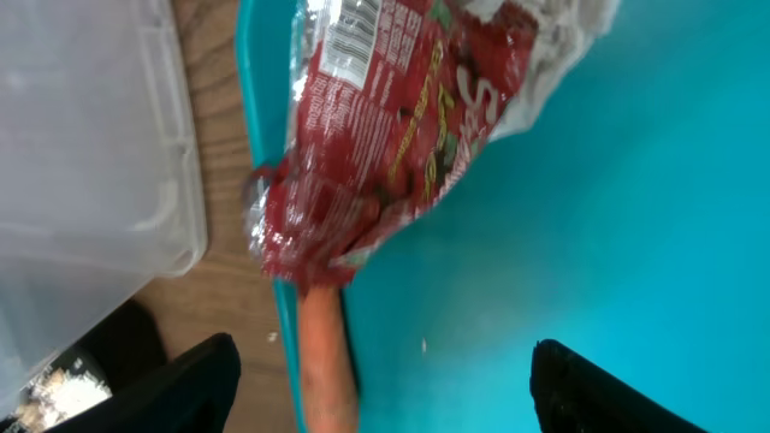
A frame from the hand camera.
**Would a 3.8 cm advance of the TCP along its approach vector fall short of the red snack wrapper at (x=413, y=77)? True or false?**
true

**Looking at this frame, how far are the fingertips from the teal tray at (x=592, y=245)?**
10.8 cm

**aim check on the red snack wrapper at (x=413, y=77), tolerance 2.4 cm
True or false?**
false

